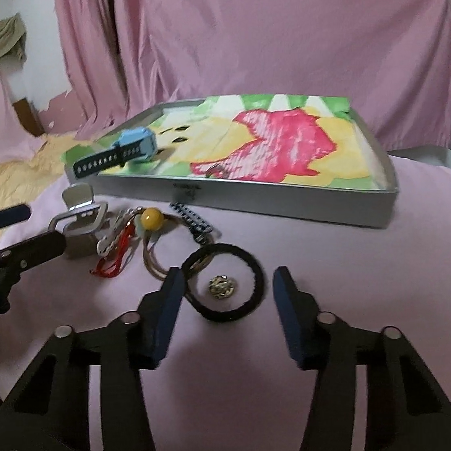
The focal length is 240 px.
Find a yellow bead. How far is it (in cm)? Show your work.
Pixel: (152, 219)
Edges: (143, 228), (160, 211)
Span in pixels = sqrt((160 - 143)**2 + (228 - 211)**2) = 24 px
Physical span ~ 1.8 cm
Distance from the camera = focal length * physical span / span in pixels = 240 * 1.8 / 24 = 18.0 cm
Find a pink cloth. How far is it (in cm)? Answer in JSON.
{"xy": [242, 399], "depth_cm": 9.1}
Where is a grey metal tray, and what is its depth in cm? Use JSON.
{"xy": [360, 208], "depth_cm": 15.2}
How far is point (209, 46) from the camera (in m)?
0.793
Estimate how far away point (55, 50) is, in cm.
112.1
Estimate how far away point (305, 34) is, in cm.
68.1
